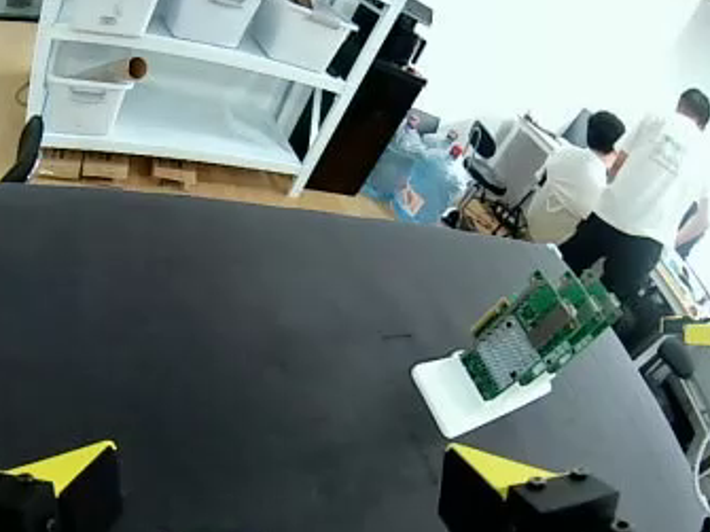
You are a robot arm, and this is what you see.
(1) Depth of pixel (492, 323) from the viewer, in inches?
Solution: 15.4 in.
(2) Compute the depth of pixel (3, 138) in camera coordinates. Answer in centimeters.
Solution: 127.1 cm.
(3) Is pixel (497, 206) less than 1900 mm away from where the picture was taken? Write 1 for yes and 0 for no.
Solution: 0
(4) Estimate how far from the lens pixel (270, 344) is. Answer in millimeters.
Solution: 357 mm.
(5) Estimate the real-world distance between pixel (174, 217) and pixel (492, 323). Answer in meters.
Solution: 0.314 m.
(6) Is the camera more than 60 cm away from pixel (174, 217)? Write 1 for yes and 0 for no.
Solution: 0
